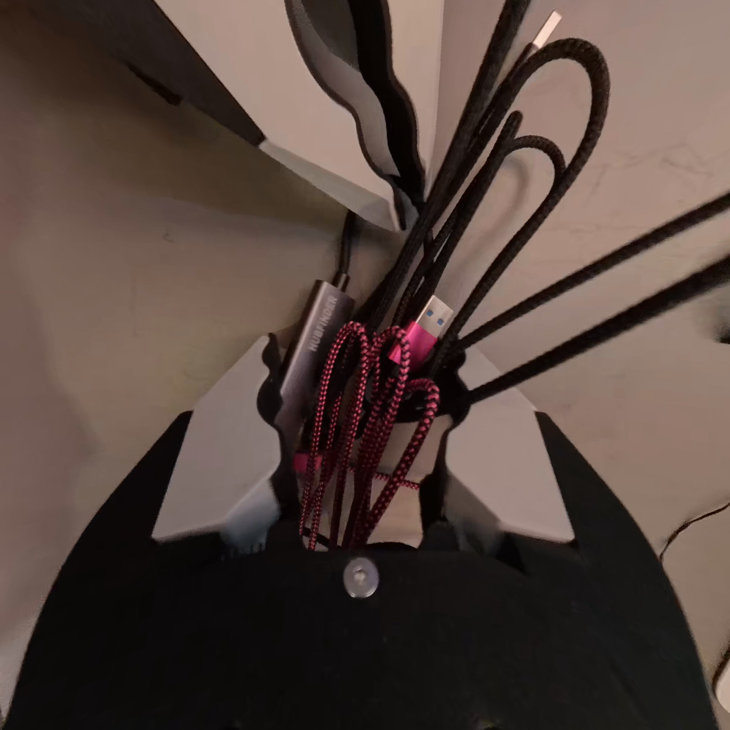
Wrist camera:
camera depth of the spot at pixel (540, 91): 12.7 cm
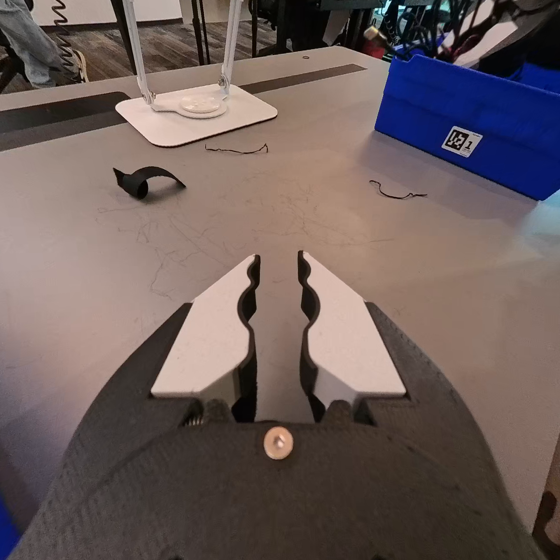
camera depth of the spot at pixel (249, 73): 52.2 cm
